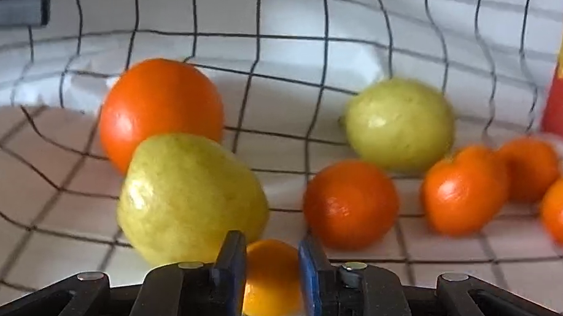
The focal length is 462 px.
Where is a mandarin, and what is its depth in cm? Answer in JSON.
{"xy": [351, 212], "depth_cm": 20.4}
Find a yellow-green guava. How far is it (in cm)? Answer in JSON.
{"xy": [192, 199], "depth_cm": 17.5}
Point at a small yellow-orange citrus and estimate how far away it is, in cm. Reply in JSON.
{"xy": [272, 288], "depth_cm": 16.9}
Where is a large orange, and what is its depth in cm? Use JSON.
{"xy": [161, 111], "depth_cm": 23.1}
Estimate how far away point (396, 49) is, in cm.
31.5
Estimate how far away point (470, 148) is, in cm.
21.9
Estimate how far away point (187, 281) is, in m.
0.098
